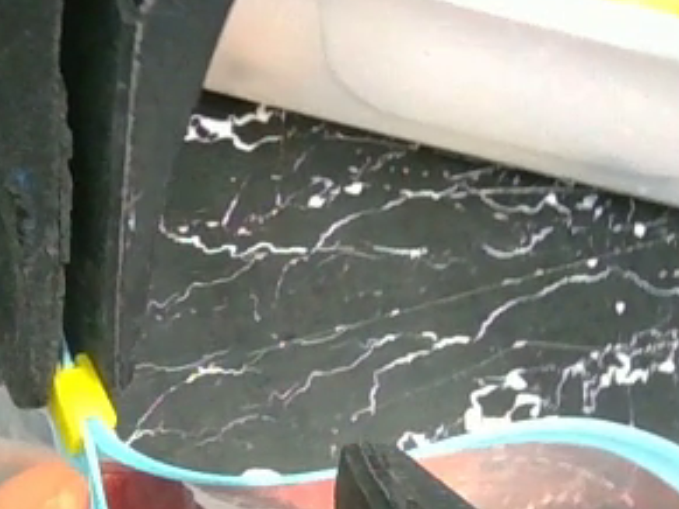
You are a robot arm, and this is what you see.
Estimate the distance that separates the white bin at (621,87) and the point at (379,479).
About 35.4cm.
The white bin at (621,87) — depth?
About 45.3cm.
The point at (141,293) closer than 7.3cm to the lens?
No.
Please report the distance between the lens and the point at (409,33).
About 43.6cm.
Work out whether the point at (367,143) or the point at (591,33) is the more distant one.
The point at (367,143).
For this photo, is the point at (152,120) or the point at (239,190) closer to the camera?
The point at (152,120).
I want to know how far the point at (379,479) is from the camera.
About 13.2cm.
